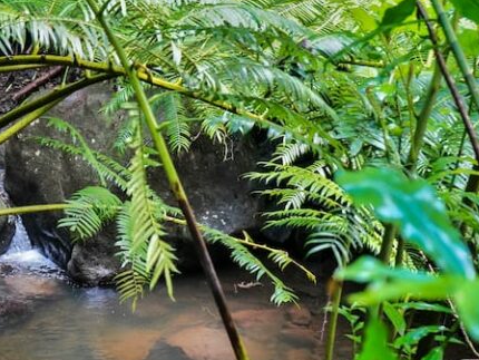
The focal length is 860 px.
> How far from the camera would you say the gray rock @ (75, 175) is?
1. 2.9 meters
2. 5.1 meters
2.
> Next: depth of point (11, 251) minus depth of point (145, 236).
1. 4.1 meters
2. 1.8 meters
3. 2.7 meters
1.
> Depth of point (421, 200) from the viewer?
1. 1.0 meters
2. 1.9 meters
1.
